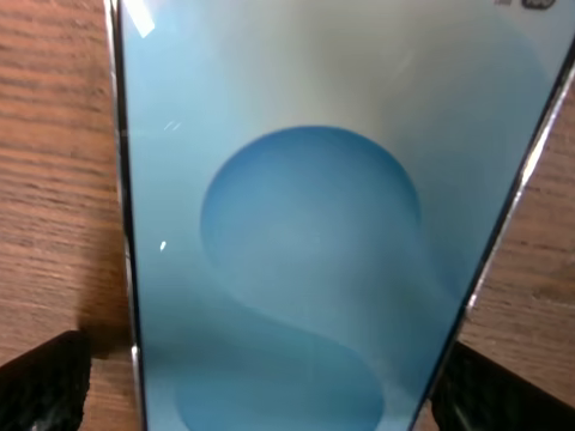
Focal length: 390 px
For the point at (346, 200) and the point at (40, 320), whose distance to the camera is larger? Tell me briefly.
The point at (40, 320) is the more distant one.
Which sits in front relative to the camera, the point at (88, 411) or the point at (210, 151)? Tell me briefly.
the point at (210, 151)
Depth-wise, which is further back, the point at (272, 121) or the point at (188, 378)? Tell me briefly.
The more distant is the point at (188, 378).
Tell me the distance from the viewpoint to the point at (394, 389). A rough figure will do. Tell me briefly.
The depth is 9 centimeters.
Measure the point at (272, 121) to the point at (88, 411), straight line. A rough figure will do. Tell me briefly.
Approximately 10 centimeters.
